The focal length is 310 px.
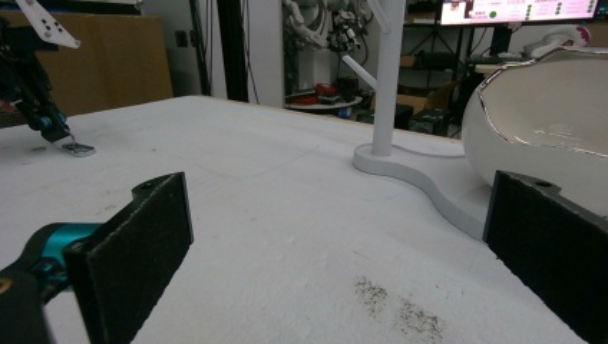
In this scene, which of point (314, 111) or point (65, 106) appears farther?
point (314, 111)

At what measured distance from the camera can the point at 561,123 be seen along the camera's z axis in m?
0.25

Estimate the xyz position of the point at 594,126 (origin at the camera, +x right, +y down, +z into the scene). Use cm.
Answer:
(22.0, -3.5, 23.4)

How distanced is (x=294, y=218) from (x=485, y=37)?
2.94m

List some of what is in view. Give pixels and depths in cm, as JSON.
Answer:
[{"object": "bowl", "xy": [545, 108], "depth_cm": 25.1}]

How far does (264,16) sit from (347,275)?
2478 mm

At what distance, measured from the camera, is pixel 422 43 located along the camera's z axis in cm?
291.2

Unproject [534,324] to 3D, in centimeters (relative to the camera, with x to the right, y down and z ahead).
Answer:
(11.4, 7.5, 15.2)

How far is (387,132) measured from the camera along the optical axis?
1.036 feet

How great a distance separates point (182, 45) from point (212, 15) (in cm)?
81.7

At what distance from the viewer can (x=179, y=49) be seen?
7.418 feet

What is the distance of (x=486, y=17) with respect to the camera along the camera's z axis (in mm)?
1403

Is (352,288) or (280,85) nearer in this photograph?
(352,288)

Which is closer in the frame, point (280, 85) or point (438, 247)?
point (438, 247)

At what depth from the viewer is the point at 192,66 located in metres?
2.27

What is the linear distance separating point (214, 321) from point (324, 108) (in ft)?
9.29

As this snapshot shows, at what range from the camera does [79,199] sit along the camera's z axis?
0.28 m

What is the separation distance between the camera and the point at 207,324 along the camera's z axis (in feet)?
0.52
